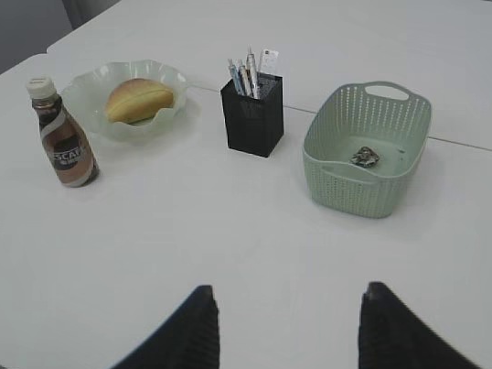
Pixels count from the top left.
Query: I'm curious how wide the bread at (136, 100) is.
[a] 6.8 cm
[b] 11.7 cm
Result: a
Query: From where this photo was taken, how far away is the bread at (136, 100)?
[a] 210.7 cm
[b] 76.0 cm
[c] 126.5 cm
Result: b
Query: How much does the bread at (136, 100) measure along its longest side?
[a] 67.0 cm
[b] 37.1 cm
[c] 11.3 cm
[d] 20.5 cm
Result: c
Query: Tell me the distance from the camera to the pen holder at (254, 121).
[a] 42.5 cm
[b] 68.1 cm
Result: b
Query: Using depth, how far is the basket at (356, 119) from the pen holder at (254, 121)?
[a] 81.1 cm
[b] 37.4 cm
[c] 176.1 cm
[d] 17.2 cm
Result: d
